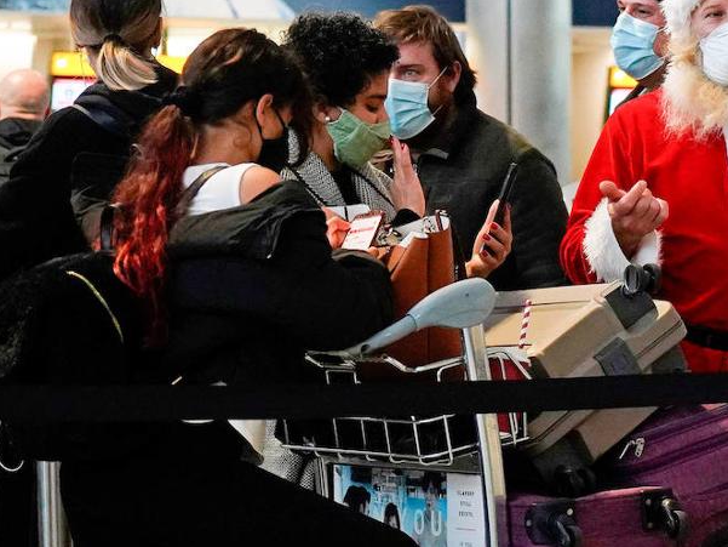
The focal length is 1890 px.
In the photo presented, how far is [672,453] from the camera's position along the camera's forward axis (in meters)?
2.99

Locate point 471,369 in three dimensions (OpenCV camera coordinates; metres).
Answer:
(0.16, 0.14, 2.75)

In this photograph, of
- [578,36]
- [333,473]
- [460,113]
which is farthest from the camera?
[578,36]

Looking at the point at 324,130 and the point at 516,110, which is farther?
the point at 516,110

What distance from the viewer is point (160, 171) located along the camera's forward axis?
282 centimetres

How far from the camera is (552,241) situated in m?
3.94

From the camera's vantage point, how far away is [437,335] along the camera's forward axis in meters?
2.95

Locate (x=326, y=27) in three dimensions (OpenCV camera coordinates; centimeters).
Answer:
(-7, -46, 356)

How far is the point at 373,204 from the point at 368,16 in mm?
6455

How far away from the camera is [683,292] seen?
344 centimetres

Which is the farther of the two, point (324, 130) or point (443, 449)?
point (324, 130)

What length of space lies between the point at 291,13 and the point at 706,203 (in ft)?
22.4

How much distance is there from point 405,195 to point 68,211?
66cm

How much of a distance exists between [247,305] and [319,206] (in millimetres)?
213

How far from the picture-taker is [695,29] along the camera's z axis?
351cm

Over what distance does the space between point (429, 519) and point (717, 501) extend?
47 cm

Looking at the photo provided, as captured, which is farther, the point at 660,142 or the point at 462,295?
the point at 660,142

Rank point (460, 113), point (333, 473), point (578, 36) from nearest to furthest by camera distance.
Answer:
1. point (333, 473)
2. point (460, 113)
3. point (578, 36)

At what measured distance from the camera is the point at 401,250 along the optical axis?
288cm

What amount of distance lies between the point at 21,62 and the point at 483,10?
2.93 meters

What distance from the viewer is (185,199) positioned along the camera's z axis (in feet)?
9.23

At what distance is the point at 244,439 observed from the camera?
2.99 metres

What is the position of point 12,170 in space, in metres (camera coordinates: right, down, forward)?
(-0.61, -0.18, 3.32)
